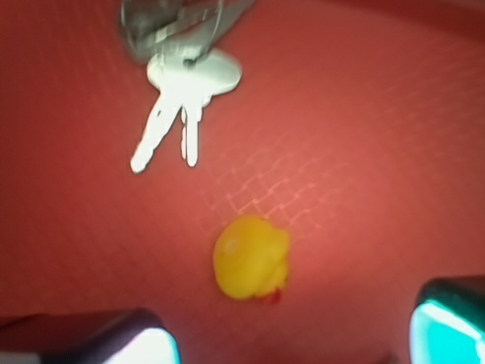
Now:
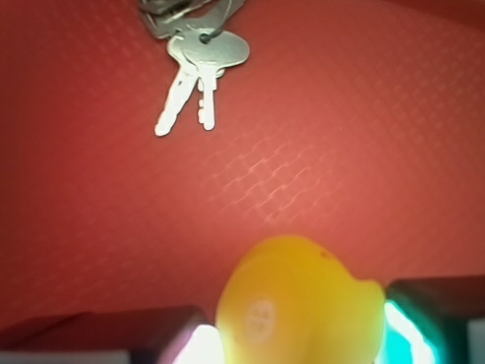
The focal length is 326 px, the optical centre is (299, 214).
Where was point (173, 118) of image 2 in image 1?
[150, 153]
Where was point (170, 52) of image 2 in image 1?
[150, 79]
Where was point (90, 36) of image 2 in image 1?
[64, 60]
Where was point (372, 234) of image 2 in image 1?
[375, 285]
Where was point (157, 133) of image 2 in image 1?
[133, 167]
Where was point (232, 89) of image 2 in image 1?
[220, 118]
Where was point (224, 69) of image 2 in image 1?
[211, 97]
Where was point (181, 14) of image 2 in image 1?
[164, 37]
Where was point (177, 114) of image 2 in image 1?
[155, 148]
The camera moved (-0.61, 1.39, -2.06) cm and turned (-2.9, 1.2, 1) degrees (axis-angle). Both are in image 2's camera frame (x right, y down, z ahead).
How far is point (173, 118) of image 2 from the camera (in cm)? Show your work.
Match in image 1: (150, 153)
Lens distortion: small
With the camera's turn undone = (150, 153) rotated by (2.9, -1.2, -1) degrees = (139, 138)
Parallax in x = 139 - 173 = -34 px
Pixels from centre = 139 - 299 = -160 px
Depth = (focal length × move right - pixels from centre × move ahead) / parallax = (326 × (-0.61) - (-160) × (-2.06)) / (-34) = (-198.86 - 329.6) / (-34) = -528.46 / (-34) = 15.5 cm
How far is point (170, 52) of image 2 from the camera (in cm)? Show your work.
Match in image 1: (150, 79)
Lens distortion: too large to triangulate
Estimated depth ≈ 15.4 cm
